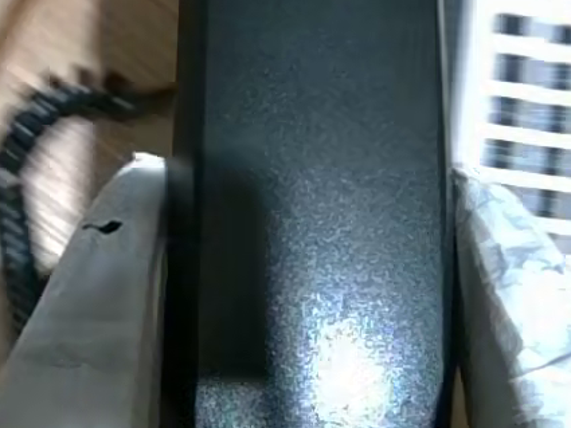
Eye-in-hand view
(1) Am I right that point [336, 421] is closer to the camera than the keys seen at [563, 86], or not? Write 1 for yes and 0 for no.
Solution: 1
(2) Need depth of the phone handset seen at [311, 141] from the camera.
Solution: Its depth is about 10.5 cm.
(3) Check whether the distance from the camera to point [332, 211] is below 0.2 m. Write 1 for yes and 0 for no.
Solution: 1
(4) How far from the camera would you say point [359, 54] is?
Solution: I'd estimate 10.9 cm.
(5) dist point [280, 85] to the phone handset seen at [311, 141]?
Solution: ~0.8 cm
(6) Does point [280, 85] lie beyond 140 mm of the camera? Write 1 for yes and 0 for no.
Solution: 0
